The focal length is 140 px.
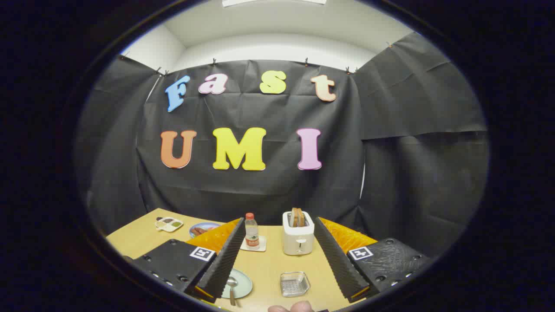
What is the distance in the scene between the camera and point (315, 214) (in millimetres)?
902

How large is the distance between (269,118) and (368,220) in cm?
105.5

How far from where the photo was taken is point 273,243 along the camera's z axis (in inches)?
22.00

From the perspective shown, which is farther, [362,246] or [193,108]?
[193,108]

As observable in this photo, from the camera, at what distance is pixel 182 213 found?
30.34 inches

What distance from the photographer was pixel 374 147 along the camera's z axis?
0.80 metres

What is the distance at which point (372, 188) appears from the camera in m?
0.78

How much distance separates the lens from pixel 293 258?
17.23 inches

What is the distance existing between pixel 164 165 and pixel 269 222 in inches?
36.32

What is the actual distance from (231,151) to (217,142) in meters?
0.12

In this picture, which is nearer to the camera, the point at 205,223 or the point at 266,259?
the point at 266,259

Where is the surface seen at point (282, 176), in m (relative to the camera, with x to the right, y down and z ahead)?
(0.003, 0.127, 0.886)

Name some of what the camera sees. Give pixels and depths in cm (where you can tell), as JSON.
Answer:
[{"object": "small bottle", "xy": [251, 231], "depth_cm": 47.2}, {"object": "pale plate", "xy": [242, 283]}, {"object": "divided dish", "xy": [168, 224]}, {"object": "white toaster", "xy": [298, 238], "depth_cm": 43.4}, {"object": "small square wire cutlery holder", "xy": [294, 283]}]

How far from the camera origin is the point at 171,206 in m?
0.76

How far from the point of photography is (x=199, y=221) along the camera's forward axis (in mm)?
666

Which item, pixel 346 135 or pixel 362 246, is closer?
pixel 362 246

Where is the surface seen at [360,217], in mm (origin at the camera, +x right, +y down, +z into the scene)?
(576, 493, 817)

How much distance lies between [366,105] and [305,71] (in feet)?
1.95
